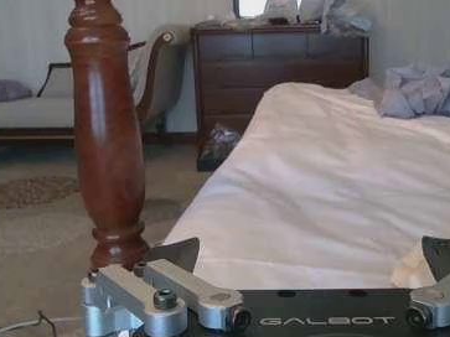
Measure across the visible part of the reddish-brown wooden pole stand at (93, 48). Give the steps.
Actual span ≈ 7.9 cm
Edge pixels: (70, 51), (128, 44)
Apparent span = sqrt((128 - 70)^2 + (51 - 44)^2) = 58 px
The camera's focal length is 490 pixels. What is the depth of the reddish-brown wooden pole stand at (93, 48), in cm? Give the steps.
Depth = focal length * actual span / apparent span = 490 * 7.9 / 58 = 66.7 cm
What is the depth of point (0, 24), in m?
3.704
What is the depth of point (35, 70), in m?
3.757
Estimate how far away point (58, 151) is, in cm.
358.2
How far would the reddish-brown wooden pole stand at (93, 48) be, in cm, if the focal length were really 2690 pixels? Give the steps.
Depth = focal length * actual span / apparent span = 2690 * 7.9 / 58 = 366.4 cm
